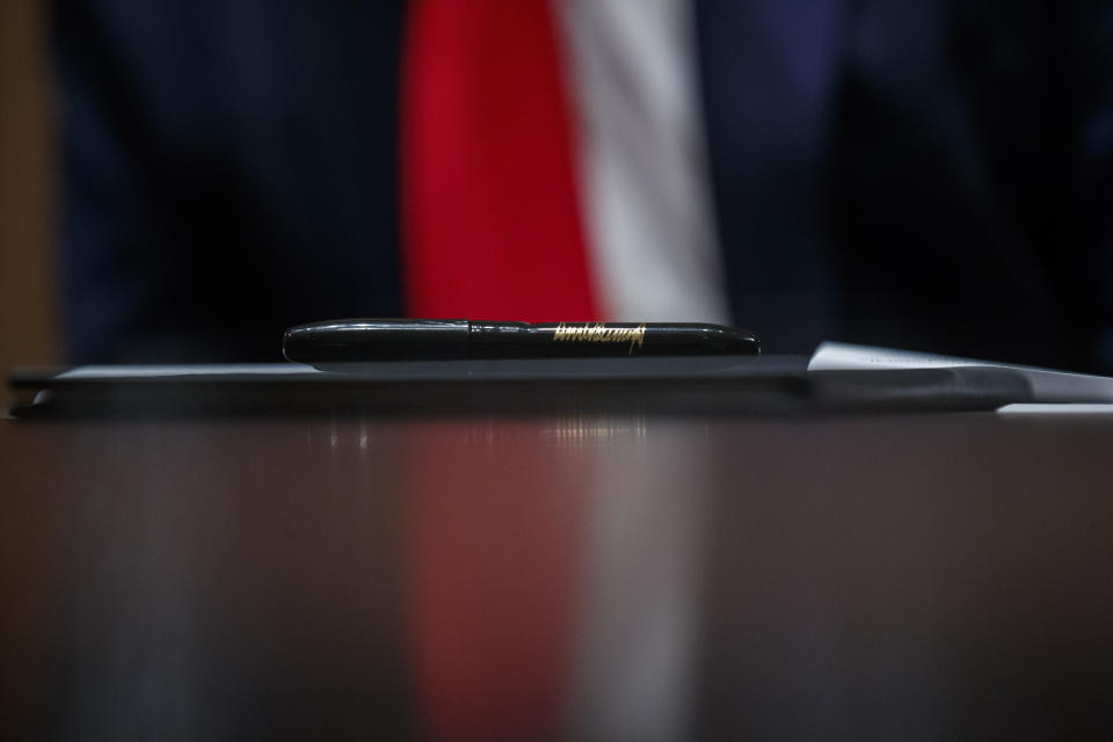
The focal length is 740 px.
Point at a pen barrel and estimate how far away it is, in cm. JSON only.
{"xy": [609, 340], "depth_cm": 21.4}
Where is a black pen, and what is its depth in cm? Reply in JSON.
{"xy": [508, 340], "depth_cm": 21.6}
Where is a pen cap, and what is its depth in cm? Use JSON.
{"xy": [375, 340], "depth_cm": 21.2}
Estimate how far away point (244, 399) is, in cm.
19.3
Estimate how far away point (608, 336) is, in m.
0.214
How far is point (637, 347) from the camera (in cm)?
21.4
